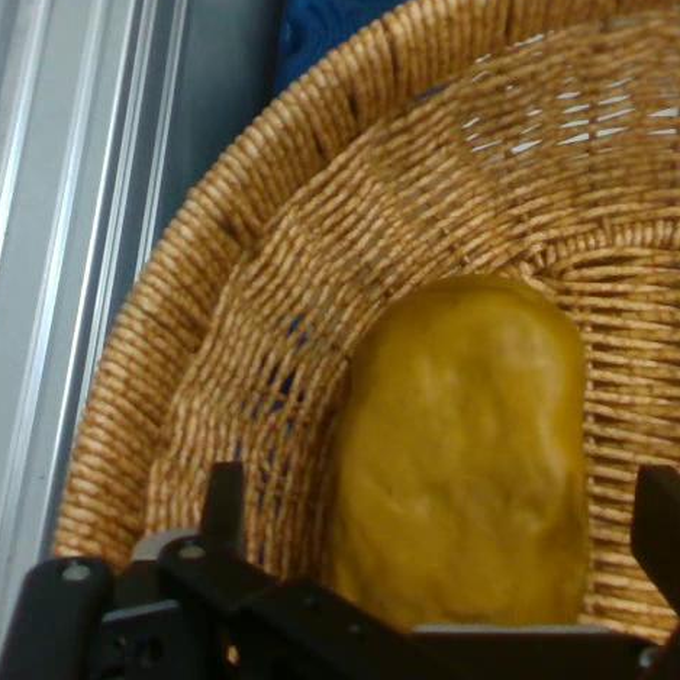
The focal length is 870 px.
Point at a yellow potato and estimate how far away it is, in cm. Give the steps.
Position in the image: (458, 516)
Endpoints: (336, 455), (580, 449)
Apparent span = √((580 - 336)² + (455 - 449)²) = 244 px
True span ≈ 4.9 cm
Distance from the camera = focal length × true span / apparent span = 870 × 4.9 / 244 = 17.5 cm
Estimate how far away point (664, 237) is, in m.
0.230
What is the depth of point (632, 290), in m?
0.230
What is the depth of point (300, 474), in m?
0.227
